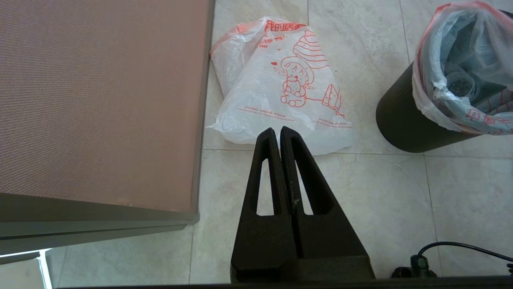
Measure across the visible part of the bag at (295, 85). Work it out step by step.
Actual size ≈ 31.1 cm
Edge pixels: (220, 84), (338, 86)
Size in the image = √((338 - 220)² + (86 - 84)²) = 118 px
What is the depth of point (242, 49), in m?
0.690
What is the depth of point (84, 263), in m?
0.624
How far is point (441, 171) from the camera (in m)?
0.704
